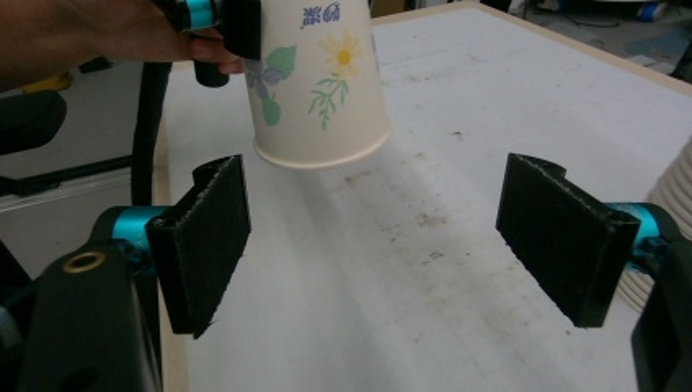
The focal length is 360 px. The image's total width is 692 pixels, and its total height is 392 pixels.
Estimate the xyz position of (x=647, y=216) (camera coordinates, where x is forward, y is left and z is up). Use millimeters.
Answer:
(79, -68, -5)

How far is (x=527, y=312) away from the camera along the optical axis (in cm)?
20.3

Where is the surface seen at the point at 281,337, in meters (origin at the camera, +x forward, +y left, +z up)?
(0.202, 0.037, -0.081)

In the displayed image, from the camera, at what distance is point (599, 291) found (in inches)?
2.91

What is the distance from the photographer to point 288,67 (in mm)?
137

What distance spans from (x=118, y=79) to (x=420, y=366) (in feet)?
7.159

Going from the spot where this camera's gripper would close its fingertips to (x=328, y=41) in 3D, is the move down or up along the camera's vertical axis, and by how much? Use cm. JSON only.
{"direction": "up", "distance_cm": 6.4}

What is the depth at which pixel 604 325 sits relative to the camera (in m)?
0.196

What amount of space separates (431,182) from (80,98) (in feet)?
6.618

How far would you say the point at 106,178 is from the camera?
1.278 m

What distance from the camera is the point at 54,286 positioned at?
0.059 metres

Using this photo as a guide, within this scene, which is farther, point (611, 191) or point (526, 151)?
point (526, 151)

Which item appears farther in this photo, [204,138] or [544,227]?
[204,138]

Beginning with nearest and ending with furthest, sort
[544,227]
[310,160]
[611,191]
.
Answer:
[544,227]
[310,160]
[611,191]

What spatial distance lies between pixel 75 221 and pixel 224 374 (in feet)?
4.066

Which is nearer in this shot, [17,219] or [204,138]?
[204,138]

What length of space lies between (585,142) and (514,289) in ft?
0.595

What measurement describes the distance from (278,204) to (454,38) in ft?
1.247

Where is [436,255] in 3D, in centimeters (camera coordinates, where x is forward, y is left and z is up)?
(23.6, -6.0, -4.0)

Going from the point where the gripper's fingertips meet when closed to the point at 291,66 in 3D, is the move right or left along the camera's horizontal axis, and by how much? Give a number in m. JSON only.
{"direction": "left", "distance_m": 0.030}

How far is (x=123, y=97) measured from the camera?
168.9 cm

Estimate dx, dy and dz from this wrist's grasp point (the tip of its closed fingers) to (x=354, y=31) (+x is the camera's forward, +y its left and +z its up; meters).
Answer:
(0.025, 0.005, 0.070)

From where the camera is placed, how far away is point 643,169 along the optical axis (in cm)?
28.5

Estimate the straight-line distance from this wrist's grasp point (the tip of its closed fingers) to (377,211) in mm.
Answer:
157

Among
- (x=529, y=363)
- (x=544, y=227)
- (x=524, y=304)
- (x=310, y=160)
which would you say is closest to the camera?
(x=544, y=227)

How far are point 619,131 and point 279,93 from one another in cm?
33.0

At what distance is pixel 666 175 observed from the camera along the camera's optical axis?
179mm
